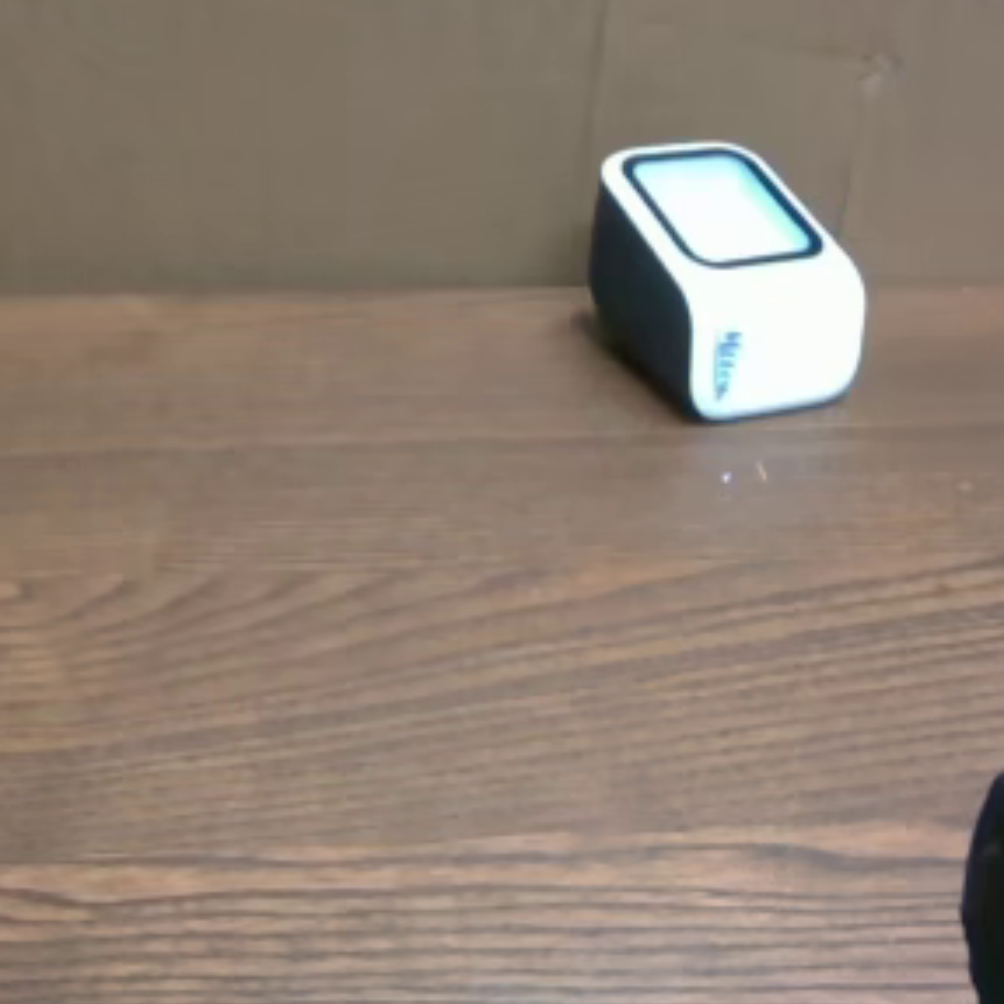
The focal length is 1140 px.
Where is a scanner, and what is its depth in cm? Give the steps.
Location: (729, 274)
Edge pixels: (589, 283), (862, 283)
Apparent size = 862 - 589 = 273 px
Actual size: about 12.2 cm
Distance from the camera = focal length * actual size / apparent size = 1140 * 12.2 / 273 = 50.9 cm
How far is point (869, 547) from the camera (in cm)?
41.9
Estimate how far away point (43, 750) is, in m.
0.330
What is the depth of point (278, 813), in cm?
31.1
